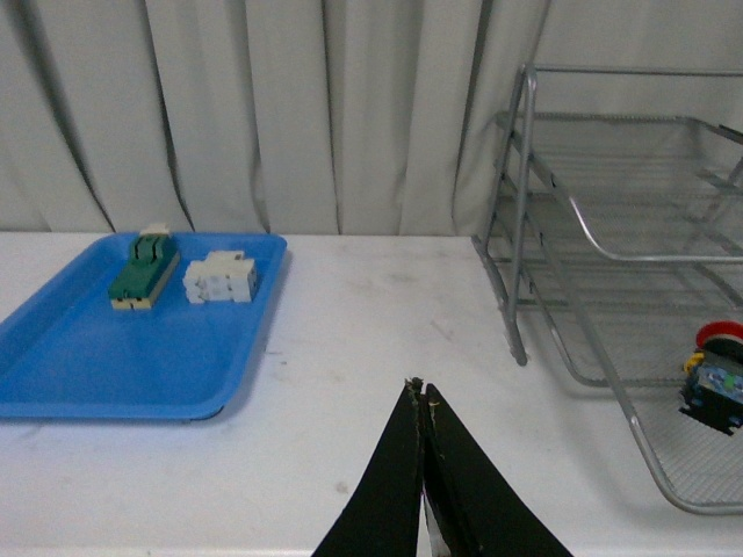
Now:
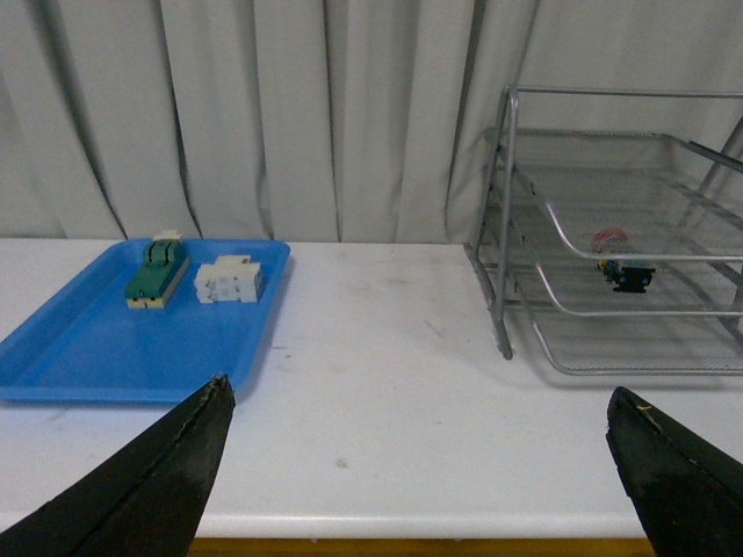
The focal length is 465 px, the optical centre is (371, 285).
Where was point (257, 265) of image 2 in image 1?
[250, 261]
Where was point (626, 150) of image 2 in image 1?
[649, 135]
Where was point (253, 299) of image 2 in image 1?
[247, 299]
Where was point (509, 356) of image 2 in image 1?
[523, 362]
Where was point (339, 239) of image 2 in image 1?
[339, 231]
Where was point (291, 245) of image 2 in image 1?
[288, 239]
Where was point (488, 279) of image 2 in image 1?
[498, 275]
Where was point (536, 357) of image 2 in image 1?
[553, 364]
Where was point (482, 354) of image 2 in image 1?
[493, 360]
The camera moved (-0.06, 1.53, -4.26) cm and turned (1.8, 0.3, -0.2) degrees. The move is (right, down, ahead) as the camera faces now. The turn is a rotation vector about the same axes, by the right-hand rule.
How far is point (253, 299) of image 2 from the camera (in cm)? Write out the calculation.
Same point in image 1: (247, 299)
Lens distortion: small
Corrected for the turn = (247, 299) rotated by (-1.8, -0.3, 0.2) degrees = (244, 313)
Disparity in y = 313 - 299 = 14 px
Pixels from centre = 313 - 285 = 28 px
Depth = (focal length × move down - pixels from centre × move ahead) / disparity = (465 × 1.53 - 28 × (-4.26)) / 14 = (711.45 - (-119.28)) / 14 = 830.73 / 14 = 59.3 cm
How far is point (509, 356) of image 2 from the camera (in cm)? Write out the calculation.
Same point in image 1: (523, 362)
Lens distortion: small
Corrected for the turn = (523, 362) rotated by (-1.8, -0.3, 0.2) degrees = (521, 377)
Disparity in y = 377 - 356 = 21 px
Pixels from centre = 377 - 285 = 92 px
Depth = (focal length × move down - pixels from centre × move ahead) / disparity = (465 × 1.53 - 92 × (-4.26)) / 21 = (711.45 - (-391.92)) / 21 = 1103.37 / 21 = 52.5 cm
